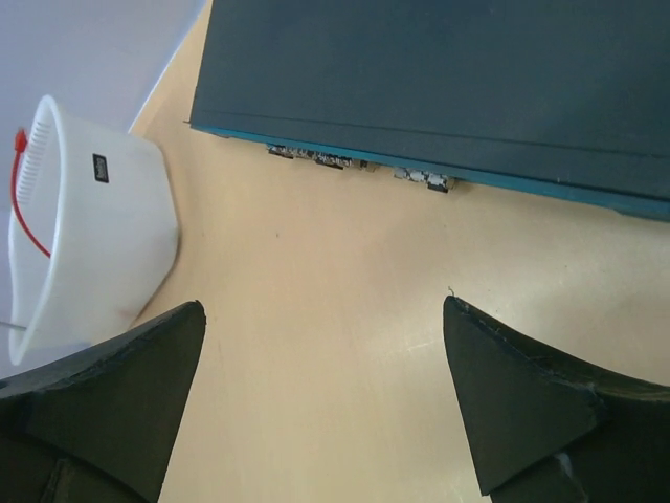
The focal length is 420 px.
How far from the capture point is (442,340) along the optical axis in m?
0.261

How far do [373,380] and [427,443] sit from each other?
56 millimetres

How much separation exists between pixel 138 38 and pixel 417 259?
1.790 feet

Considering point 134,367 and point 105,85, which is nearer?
point 134,367

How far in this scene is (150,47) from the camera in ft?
1.958

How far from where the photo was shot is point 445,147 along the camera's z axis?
0.720ft

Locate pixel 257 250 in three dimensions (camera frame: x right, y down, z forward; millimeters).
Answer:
(-80, -4, 415)

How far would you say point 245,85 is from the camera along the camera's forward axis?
1.203 feet

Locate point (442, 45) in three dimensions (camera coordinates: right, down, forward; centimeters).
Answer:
(5.8, -11.4, 22.5)

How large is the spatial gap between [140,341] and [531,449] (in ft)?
0.301

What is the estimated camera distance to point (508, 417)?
0.305 feet

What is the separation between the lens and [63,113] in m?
0.483

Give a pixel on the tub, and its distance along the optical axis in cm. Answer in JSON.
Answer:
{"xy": [89, 225], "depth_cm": 45.3}

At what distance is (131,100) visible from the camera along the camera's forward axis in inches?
26.68

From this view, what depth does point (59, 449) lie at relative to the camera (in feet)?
0.235

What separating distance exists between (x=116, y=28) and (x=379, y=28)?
0.475m

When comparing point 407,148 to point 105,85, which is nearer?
point 407,148

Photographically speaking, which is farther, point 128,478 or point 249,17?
point 249,17
